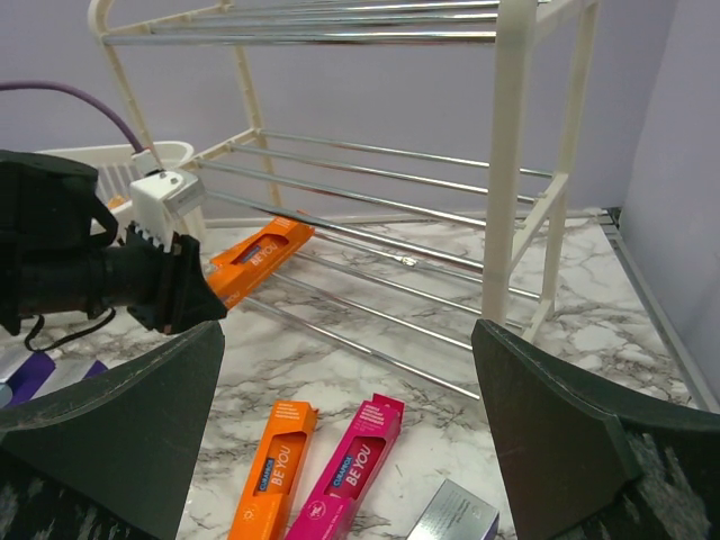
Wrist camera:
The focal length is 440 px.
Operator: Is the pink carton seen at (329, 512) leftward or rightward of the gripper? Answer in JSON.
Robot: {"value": "left"}
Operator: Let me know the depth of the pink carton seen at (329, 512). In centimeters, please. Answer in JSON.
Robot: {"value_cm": 35.9}
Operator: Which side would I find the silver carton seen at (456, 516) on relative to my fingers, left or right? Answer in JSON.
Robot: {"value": "right"}
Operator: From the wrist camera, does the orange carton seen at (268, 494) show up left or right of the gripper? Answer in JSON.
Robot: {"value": "left"}
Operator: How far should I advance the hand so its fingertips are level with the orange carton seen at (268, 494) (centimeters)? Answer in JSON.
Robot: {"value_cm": 1.8}
